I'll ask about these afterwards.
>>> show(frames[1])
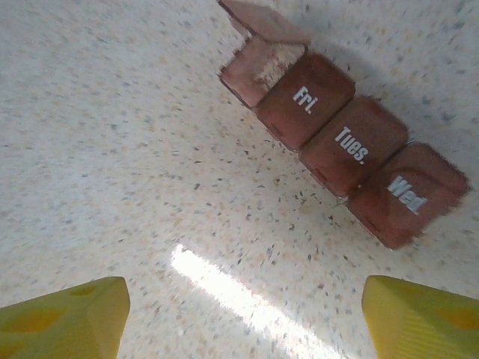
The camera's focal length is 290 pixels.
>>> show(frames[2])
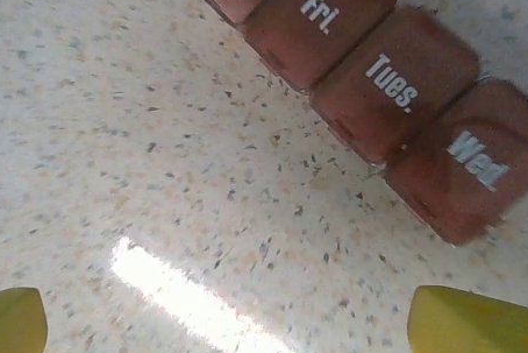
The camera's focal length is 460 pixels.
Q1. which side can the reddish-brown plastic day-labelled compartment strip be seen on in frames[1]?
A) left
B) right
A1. B

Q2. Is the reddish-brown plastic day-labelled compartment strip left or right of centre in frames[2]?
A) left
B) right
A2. B

